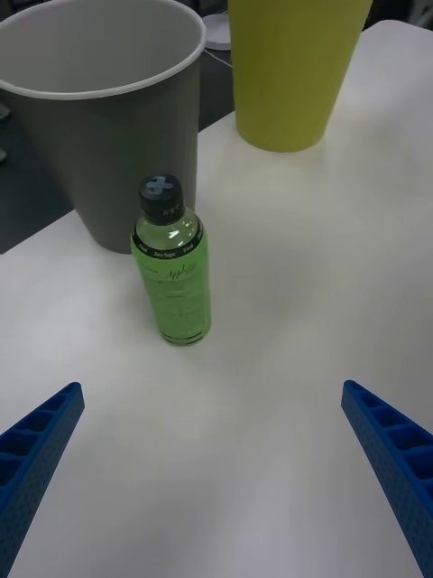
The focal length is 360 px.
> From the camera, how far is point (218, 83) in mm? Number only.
2075
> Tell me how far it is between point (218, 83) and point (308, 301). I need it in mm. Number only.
2058
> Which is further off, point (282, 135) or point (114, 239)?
point (282, 135)
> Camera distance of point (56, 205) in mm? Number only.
1531
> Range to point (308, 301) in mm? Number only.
432
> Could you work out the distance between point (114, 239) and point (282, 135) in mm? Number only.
319
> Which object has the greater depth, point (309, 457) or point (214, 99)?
point (214, 99)
